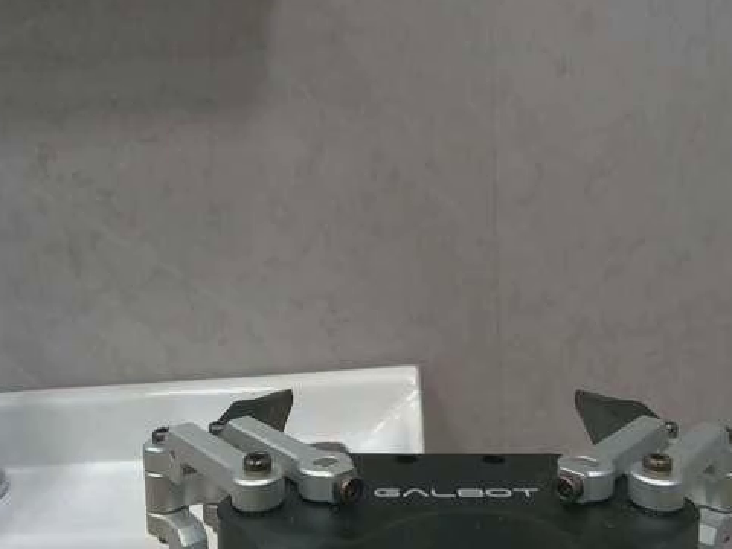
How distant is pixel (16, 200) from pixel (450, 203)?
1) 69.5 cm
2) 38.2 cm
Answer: 2)
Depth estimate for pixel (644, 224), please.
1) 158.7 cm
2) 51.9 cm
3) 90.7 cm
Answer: 2)
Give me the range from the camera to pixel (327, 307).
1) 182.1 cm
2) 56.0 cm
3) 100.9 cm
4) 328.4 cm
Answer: 2)
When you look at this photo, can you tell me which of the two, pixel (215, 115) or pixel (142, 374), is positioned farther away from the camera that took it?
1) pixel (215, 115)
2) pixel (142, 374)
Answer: 2)
